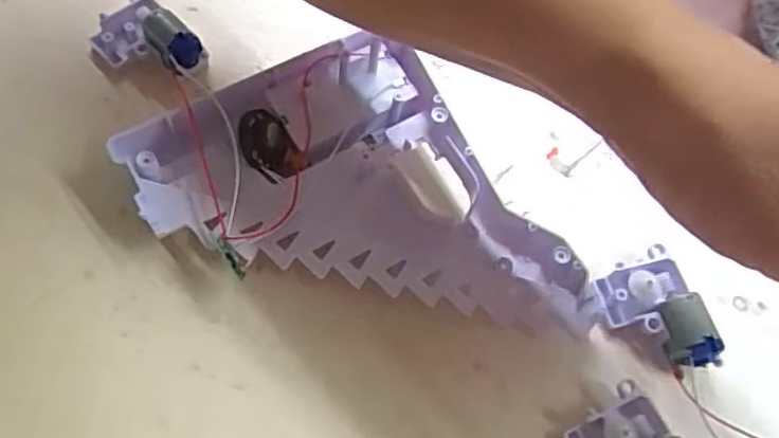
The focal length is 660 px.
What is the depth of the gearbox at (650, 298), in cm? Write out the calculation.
Edges: (619, 263), (695, 367)
Physical span ≈ 5.2 cm
Span in pixels = √((695 - 619)² + (367 - 263)²) = 129 px
Depth = focal length × physical span / span in pixels = 660 × 5.2 / 129 = 26.6 cm
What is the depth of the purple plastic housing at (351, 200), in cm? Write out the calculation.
Edges: (108, 153), (584, 267)
Physical span ≈ 20.5 cm
Span in pixels = √((584 - 108)² + (267 - 153)²) = 489 px
Depth = focal length × physical span / span in pixels = 660 × 20.5 / 489 = 27.7 cm
